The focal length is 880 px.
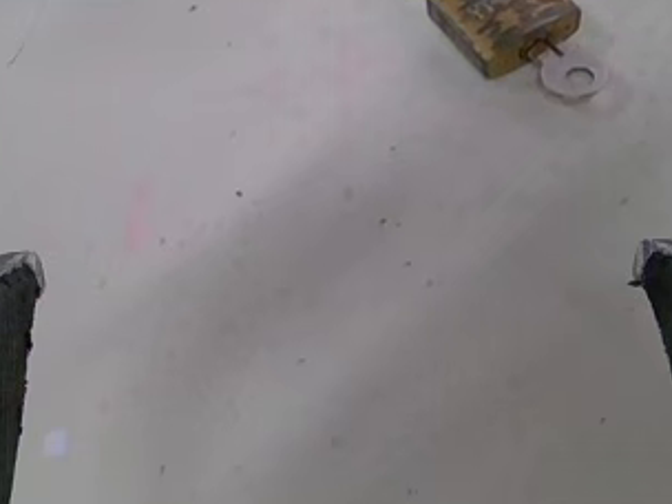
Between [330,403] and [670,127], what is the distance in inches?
3.31

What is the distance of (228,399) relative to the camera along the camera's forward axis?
154 millimetres

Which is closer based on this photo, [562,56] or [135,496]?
[135,496]

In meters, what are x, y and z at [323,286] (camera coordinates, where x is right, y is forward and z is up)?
(-0.003, 0.165, -0.007)

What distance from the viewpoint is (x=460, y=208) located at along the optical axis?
170 millimetres

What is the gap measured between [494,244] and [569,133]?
29 mm

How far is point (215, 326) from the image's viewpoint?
0.534 ft

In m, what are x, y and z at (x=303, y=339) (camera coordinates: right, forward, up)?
(-0.006, 0.159, -0.016)

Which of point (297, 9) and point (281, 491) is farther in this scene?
point (297, 9)

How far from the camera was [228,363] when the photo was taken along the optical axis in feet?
0.52

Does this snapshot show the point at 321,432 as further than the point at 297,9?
No

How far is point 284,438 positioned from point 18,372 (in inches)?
2.58

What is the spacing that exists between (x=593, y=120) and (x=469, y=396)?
2.53 inches

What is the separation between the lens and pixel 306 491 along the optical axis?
0.14 metres

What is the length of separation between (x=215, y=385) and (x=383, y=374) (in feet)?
0.10

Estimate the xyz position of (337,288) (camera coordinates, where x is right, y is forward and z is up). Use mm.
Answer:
(0, 165, -7)

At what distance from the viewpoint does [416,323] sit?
0.16 meters

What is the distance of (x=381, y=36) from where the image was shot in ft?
0.65

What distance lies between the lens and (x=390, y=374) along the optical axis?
0.15 m

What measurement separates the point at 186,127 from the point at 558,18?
0.08m

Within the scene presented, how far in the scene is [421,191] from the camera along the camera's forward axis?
0.17 meters
